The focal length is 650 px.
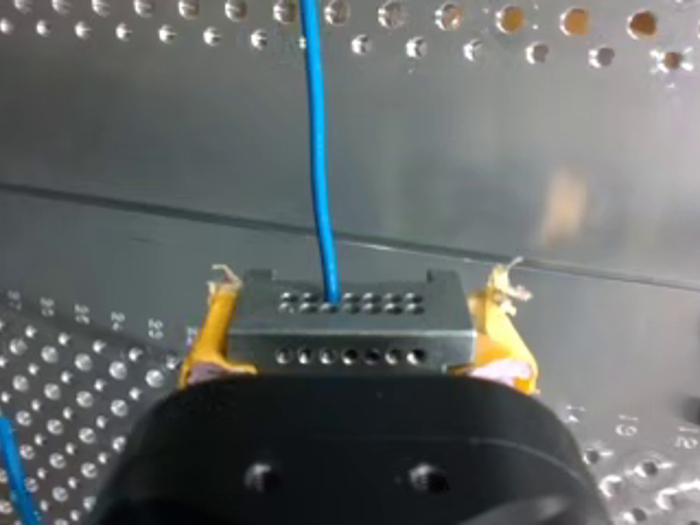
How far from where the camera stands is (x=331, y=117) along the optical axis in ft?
0.798

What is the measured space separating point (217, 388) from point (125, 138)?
0.705 ft

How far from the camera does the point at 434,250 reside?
0.798 ft

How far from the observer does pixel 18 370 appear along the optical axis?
33.2 cm

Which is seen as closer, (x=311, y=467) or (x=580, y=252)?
(x=311, y=467)

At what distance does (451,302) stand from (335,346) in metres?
0.023

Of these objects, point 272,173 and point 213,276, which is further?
point 213,276

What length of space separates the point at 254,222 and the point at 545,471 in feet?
0.669

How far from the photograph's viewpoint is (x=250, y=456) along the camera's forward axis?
0.248ft

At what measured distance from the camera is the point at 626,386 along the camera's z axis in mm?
233

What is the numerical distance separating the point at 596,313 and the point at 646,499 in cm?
7.4

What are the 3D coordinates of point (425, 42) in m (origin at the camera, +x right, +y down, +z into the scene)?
(0.026, -0.075, 0.225)

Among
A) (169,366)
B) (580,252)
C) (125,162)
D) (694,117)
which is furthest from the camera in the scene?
(169,366)

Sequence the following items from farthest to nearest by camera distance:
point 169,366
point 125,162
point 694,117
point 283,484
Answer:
1. point 169,366
2. point 125,162
3. point 694,117
4. point 283,484

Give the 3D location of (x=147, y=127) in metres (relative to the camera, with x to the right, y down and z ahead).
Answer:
(-0.083, -0.055, 0.270)

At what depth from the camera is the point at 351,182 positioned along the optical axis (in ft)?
0.811

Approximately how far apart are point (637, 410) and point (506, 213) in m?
0.084

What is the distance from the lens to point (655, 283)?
22.1 centimetres

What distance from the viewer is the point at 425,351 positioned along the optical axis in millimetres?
113

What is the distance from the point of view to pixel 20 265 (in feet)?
1.026

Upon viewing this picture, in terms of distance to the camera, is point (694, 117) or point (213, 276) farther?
point (213, 276)

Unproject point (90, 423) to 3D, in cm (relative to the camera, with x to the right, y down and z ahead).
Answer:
(-12.8, 8.0, 32.4)
